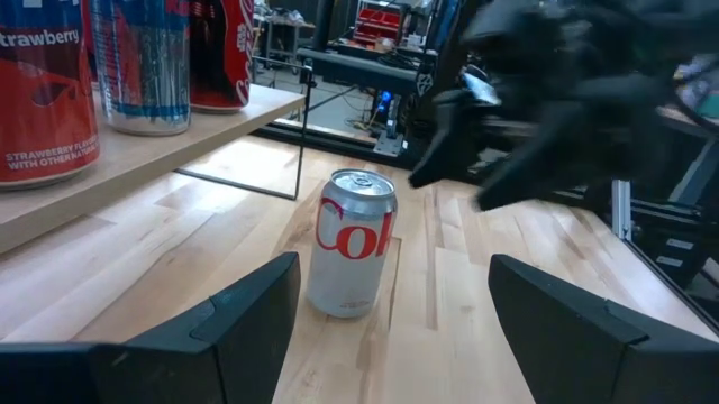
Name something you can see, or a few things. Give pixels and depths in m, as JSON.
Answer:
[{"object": "can", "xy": [351, 242], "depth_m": 0.287}]

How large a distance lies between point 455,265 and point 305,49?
0.979 metres

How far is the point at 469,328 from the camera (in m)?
0.347

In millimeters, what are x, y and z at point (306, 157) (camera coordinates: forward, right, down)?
(696, -108, -92)

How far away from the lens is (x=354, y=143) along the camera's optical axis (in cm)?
78.3

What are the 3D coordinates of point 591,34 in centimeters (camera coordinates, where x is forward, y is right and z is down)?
(24.9, 15.8, -11.9)

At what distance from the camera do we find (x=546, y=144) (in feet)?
0.724

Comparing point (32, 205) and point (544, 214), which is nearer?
point (32, 205)

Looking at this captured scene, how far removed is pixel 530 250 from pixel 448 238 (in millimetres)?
122

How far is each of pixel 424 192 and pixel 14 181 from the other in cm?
55.9

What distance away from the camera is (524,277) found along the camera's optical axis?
87mm

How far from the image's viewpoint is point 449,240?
500mm

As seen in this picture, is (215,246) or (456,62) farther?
(456,62)

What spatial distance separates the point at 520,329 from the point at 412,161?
0.660m

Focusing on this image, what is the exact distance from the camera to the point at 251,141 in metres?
0.719

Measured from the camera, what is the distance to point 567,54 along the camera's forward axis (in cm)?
24.1

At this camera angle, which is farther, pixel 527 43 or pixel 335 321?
pixel 335 321

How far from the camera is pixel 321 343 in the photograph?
299 millimetres
